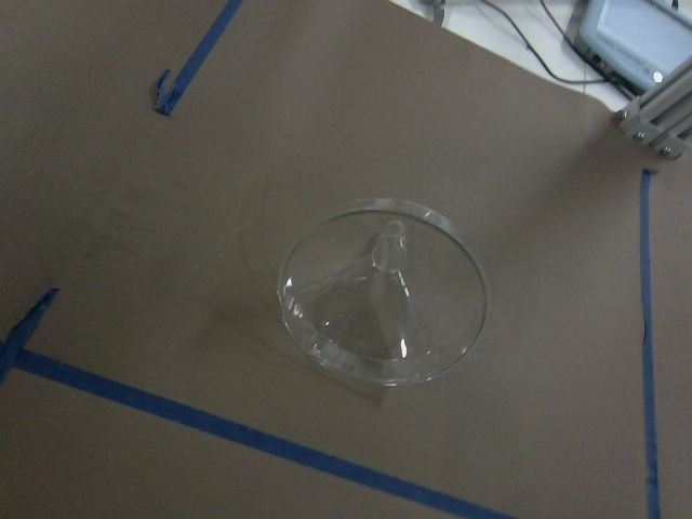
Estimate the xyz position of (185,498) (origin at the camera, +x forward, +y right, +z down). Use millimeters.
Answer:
(253, -81, 120)

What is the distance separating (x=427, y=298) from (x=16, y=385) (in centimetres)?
24.2

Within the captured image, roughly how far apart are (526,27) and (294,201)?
20.92 inches

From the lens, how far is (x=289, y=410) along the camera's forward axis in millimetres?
286

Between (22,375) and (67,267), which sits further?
(67,267)

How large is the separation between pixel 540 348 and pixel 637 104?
0.279m

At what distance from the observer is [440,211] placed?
1.240 ft

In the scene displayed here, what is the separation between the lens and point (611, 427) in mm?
346

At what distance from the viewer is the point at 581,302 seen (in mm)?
383

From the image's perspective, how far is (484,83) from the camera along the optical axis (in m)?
0.454

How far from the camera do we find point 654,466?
344 mm

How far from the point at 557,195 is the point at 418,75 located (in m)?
0.156

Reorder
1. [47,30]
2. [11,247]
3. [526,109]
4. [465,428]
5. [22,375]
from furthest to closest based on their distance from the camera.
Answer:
1. [526,109]
2. [47,30]
3. [465,428]
4. [11,247]
5. [22,375]

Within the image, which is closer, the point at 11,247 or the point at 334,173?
the point at 11,247

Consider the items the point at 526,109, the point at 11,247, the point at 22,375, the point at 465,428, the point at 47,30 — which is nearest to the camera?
the point at 22,375

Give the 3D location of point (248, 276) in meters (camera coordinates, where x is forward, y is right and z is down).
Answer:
(0.311, -0.061, 0.009)

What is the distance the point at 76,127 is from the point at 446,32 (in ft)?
1.080

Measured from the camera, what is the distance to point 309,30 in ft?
1.358

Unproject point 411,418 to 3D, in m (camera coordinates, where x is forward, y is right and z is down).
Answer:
(0.305, 0.040, 0.096)

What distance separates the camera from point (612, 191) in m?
0.445

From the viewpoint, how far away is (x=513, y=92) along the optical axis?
0.460m

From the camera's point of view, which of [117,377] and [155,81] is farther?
[155,81]

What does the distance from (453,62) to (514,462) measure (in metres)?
0.336
